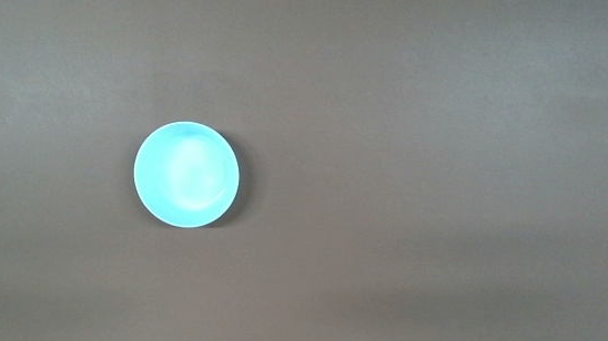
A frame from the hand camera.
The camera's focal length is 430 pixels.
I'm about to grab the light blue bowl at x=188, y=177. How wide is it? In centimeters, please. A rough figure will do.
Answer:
about 12 centimeters
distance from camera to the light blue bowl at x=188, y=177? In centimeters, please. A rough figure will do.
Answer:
about 53 centimeters
